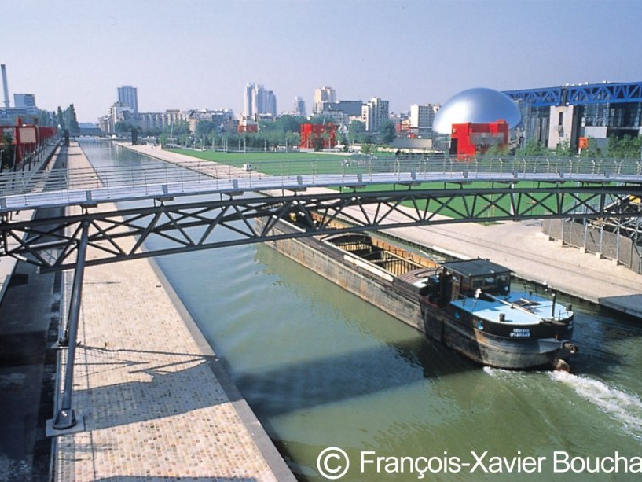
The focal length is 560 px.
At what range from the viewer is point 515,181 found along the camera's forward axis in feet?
62.9

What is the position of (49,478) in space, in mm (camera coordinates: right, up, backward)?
(-4790, -4181, -9777)

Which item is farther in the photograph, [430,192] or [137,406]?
[430,192]

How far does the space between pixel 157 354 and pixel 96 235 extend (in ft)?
12.7

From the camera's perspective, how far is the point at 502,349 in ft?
53.2

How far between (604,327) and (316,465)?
12.5 metres

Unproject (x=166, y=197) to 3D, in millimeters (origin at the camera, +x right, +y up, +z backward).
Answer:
(-3847, 1074, -13866)

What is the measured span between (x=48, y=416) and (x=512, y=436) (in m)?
10.6

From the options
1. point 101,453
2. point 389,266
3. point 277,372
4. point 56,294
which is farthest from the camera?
point 389,266

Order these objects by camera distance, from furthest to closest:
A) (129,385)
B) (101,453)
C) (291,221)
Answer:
(291,221) > (129,385) > (101,453)

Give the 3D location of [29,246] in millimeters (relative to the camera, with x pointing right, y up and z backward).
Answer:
(-6912, -130, -13145)

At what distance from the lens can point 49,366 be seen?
1418 centimetres

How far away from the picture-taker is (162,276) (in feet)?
74.9

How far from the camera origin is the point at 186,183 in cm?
1534

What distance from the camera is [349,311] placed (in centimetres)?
2160

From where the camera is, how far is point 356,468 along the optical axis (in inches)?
476

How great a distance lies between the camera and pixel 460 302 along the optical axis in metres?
17.9

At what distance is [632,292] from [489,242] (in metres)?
9.13

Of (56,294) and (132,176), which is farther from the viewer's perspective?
(56,294)

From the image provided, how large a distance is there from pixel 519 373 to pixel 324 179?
26.1ft

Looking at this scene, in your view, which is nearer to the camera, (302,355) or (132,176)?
(132,176)

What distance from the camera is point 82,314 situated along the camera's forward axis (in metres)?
18.0

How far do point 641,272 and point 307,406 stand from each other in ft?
55.9
